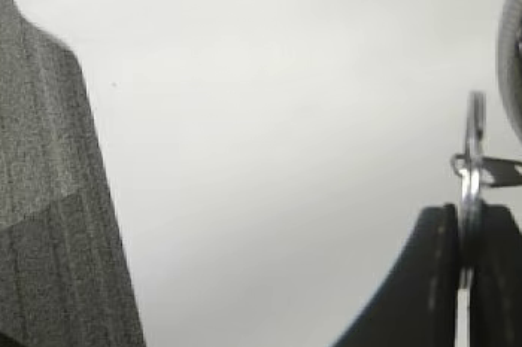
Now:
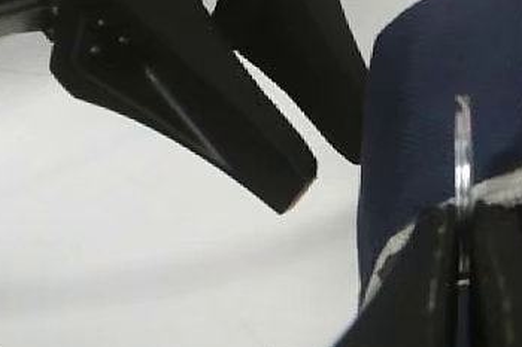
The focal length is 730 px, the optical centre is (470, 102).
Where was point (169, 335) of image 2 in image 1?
[304, 64]
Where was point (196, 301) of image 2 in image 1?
[330, 31]
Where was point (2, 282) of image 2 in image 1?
[122, 17]
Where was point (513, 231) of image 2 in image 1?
on the gripper
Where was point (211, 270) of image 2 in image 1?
[343, 1]
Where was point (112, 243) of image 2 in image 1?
out of view
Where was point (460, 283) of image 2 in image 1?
on the gripper
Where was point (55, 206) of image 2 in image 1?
out of view
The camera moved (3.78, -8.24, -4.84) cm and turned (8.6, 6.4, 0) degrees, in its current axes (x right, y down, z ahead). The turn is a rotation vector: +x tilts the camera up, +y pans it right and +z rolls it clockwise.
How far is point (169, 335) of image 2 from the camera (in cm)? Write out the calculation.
In image 1: (304, 64)
Lens distortion: small
With the camera's turn undone = (304, 64) rotated by (-8.6, -6.4, 0) degrees = (215, 175)
Parallax in y = 175 - 335 = -160 px
Pixels from centre = 175 - 102 = 73 px
Depth = (focal length * move down - pixels from centre * move ahead) / parallax = (730 * (-8.24) - 73 * (-4.84)) / (-160) = (-6015.2 - (-353.32)) / (-160) = -5661.88 / (-160) = 35.4 cm
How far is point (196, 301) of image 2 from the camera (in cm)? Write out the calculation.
In image 1: (330, 31)
Lens distortion: small
With the camera's turn undone = (330, 31) rotated by (-8.6, -6.4, 0) degrees = (244, 140)
Parallax in y = 140 - 301 = -161 px
Pixels from centre = 140 - 102 = 38 px
Depth = (focal length * move down - pixels from centre * move ahead) / parallax = (730 * (-8.24) - 38 * (-4.84)) / (-161) = (-6015.2 - (-183.92)) / (-161) = -5831.28 / (-161) = 36.2 cm
